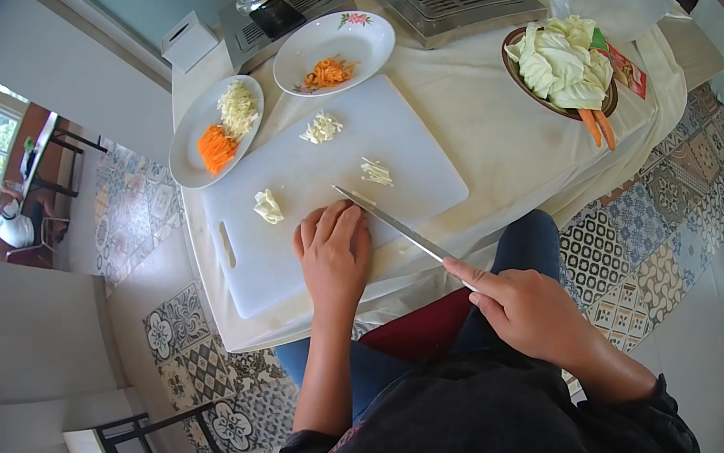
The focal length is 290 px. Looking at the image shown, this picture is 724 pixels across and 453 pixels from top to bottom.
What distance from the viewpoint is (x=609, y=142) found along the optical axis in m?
0.23

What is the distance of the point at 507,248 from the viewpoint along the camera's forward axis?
1.859 feet

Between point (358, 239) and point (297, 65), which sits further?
point (297, 65)

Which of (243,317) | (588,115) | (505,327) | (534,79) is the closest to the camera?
(505,327)

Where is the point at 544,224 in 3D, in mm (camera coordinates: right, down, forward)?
(391, -11, 544)

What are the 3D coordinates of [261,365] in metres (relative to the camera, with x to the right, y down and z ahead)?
(-0.450, 0.600, 1.130)

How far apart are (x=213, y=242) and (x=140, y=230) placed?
1.68 meters

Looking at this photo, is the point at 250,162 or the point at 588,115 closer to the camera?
the point at 588,115

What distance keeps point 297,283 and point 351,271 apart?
9.1 centimetres

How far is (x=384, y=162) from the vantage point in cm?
36.8

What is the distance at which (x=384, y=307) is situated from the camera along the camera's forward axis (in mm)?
1012

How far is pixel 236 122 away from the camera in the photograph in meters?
0.43

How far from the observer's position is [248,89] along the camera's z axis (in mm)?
452

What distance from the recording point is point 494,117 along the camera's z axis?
1.162ft

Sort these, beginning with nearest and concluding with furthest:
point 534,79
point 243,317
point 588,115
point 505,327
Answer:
point 505,327 < point 588,115 < point 534,79 < point 243,317

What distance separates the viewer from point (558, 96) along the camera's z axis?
0.29m

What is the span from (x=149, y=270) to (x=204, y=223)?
1.50 metres

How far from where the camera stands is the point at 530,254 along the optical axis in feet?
1.66

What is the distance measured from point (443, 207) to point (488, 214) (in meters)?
0.06

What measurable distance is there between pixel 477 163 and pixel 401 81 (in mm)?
167

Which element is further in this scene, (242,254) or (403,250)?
(242,254)

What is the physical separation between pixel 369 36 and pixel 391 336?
1.963 ft

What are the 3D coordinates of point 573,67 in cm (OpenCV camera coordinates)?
(25.9, -20.6, 25.4)
